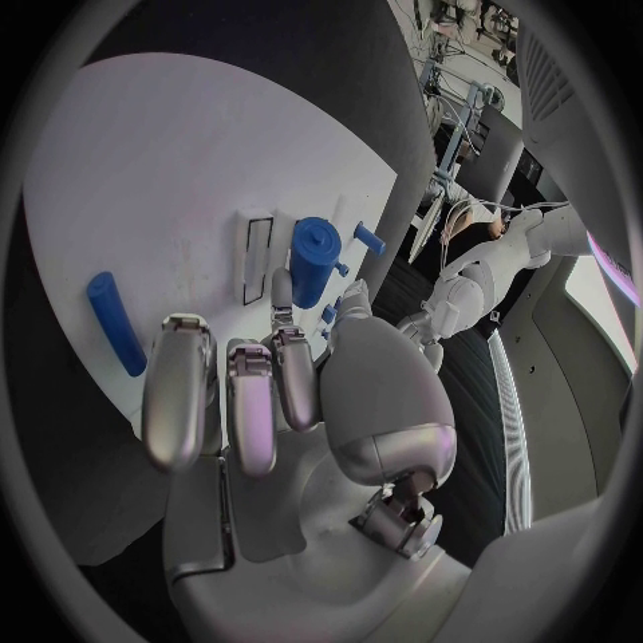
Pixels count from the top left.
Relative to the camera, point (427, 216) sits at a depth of 124cm.
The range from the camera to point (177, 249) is 8cm.
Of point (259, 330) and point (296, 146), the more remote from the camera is point (259, 330).
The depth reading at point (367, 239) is 22cm.
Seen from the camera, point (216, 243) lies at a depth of 10cm.
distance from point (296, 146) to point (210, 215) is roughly 7cm
